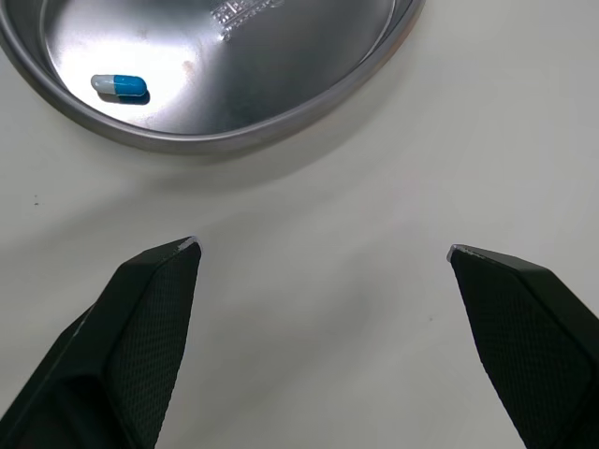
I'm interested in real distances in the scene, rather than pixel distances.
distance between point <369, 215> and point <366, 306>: 3.8 centimetres
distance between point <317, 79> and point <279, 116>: 3.5 centimetres
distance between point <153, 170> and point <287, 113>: 5.5 centimetres
